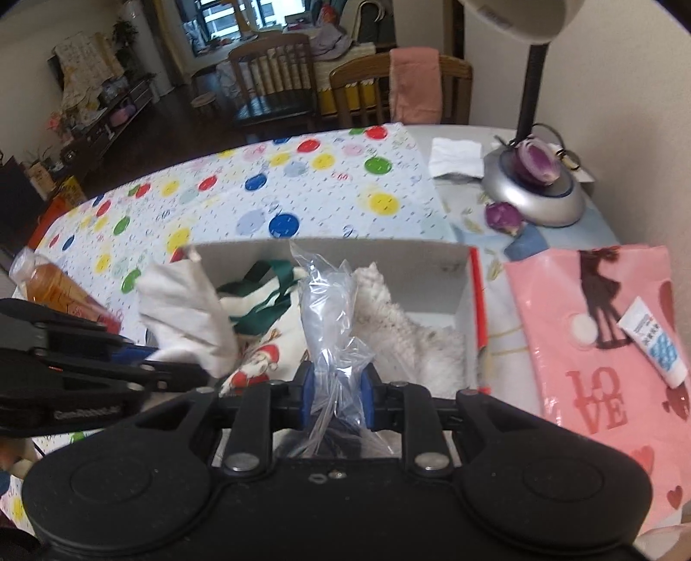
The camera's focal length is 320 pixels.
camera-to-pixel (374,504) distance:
4.6 cm.
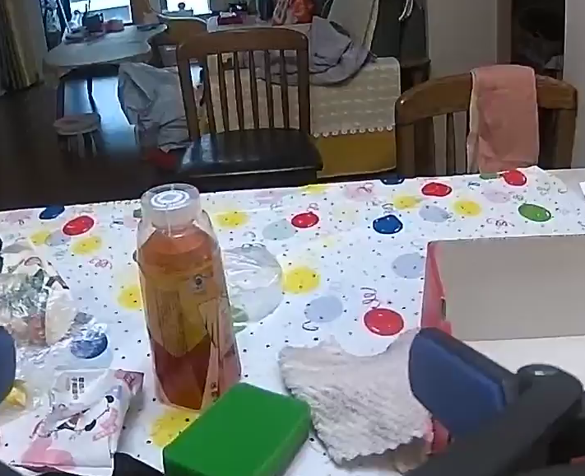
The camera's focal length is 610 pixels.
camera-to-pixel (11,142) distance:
355.1 cm.
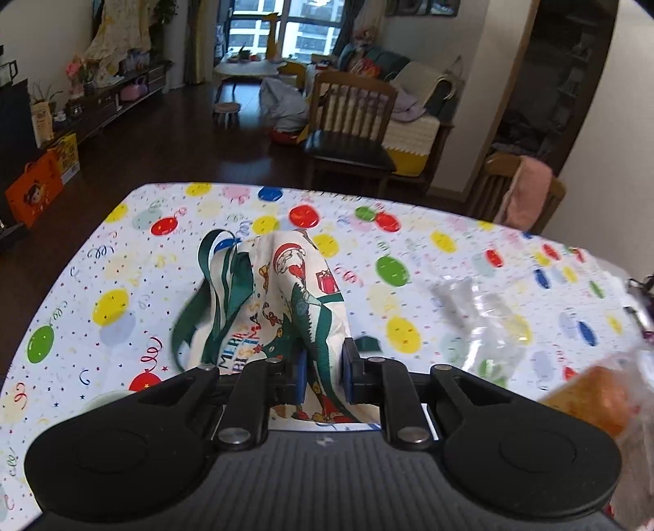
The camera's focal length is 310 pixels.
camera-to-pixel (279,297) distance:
14.5 cm.
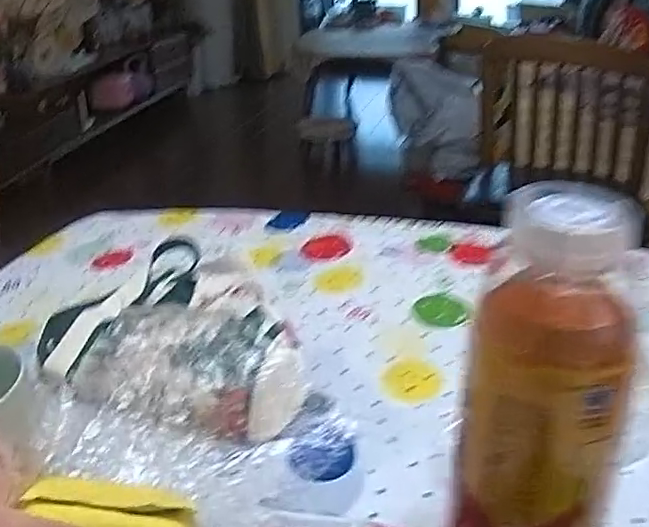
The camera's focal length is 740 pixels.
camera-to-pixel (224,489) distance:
39.1 cm.
